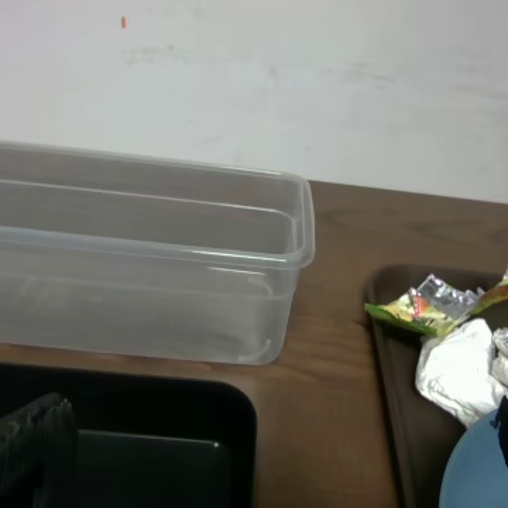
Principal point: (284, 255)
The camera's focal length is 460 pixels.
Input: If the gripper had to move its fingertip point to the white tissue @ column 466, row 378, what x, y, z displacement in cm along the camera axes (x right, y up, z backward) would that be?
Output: (12.3, -4.9, -21.1)
